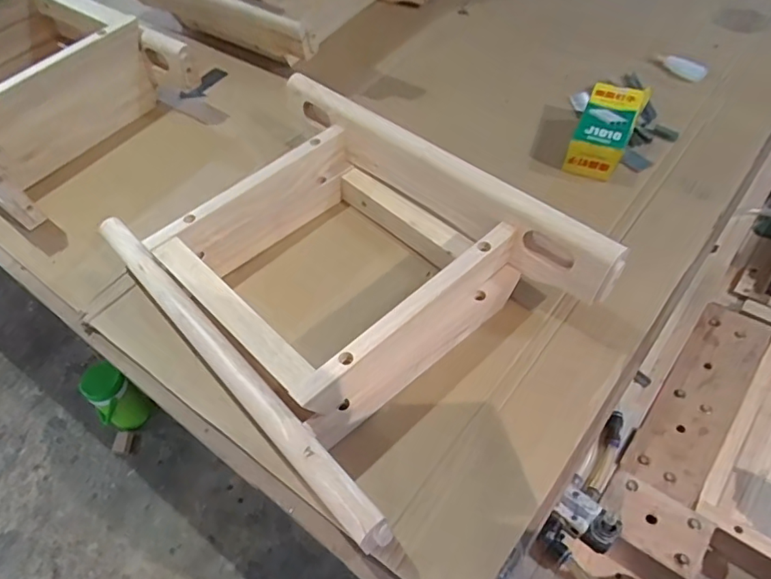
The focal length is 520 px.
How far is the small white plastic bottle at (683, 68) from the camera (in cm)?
79.5
